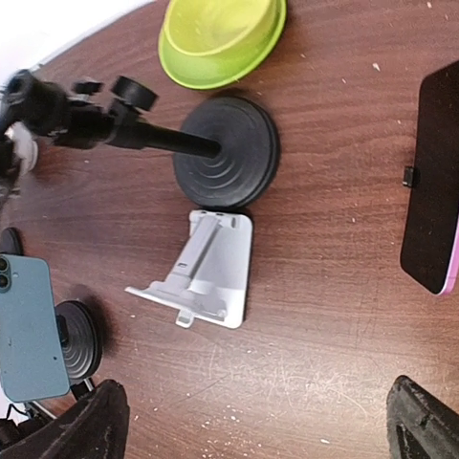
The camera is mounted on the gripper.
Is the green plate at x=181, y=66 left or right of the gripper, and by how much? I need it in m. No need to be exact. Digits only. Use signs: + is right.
-0.08
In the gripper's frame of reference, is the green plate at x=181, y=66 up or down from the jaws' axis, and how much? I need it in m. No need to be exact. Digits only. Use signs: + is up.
0.12
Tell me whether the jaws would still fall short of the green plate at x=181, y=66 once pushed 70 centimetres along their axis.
nope
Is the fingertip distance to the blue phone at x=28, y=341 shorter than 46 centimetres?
yep
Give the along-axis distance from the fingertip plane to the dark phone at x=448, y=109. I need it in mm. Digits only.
120
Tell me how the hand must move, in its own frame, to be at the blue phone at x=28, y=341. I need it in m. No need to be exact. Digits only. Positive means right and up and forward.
(-0.21, -0.11, 0.12)
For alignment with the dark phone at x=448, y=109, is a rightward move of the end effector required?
yep
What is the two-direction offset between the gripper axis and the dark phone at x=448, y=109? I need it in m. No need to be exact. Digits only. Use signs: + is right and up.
(0.12, 0.09)
